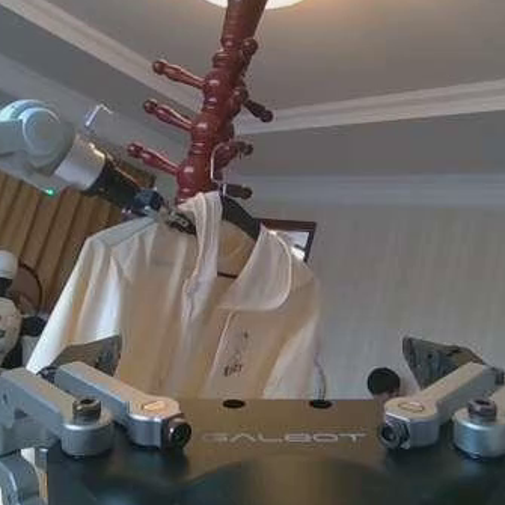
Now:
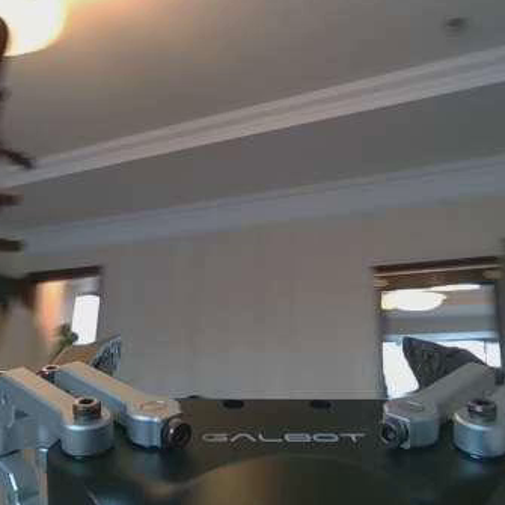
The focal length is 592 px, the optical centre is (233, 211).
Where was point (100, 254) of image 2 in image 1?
[315, 211]
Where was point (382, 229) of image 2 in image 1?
out of view
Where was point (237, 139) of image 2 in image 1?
[483, 114]
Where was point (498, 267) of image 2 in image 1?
out of view
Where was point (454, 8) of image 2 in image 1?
out of view
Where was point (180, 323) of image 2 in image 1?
[387, 295]
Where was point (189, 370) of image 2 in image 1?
[388, 343]
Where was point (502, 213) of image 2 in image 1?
out of view
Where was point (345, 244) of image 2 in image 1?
out of view
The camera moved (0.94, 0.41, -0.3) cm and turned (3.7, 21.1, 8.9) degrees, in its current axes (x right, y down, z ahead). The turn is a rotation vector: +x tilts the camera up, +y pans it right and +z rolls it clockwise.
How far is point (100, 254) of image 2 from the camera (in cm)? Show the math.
Match in image 1: (315, 211)
Lens distortion: small
With the camera's turn undone = (315, 211) rotated by (-3.7, -21.1, -8.9) degrees = (97, 254)
Parallax in x = 97 - 100 = -3 px, too small to triangulate
Depth by eye ≈ 495.4 cm
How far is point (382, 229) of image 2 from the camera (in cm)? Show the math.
Match in image 1: out of view, so can't triangulate
Depth by eye ≈ 379.2 cm
